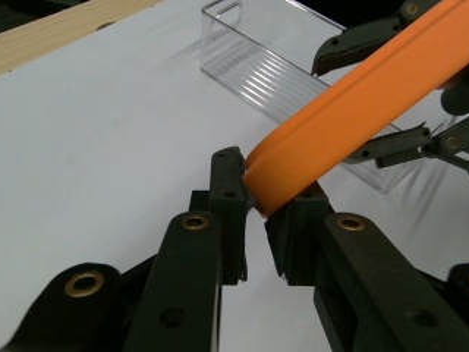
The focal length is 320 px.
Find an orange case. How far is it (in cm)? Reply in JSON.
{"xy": [462, 25], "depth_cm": 7.6}
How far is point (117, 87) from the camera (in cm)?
34.6
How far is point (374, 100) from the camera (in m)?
0.083
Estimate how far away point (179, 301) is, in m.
0.054
